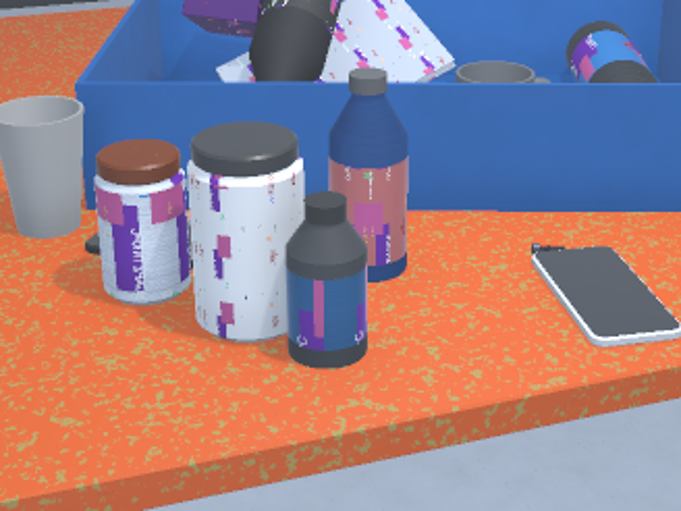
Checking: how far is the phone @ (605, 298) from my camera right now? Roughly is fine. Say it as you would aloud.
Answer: Nine hundred seventy-three millimetres.
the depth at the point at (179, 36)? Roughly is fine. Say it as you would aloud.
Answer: One thousand four hundred eighty-seven millimetres.
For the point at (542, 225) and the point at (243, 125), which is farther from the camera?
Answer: The point at (542, 225).
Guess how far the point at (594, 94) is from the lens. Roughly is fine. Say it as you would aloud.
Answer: One thousand ninety-one millimetres.
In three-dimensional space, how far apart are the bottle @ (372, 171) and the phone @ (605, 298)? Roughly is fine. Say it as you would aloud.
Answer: Two hundred four millimetres.
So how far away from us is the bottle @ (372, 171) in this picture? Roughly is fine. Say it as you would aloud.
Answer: Nine hundred seventy-seven millimetres.
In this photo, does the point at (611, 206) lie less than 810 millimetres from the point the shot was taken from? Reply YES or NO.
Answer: NO.
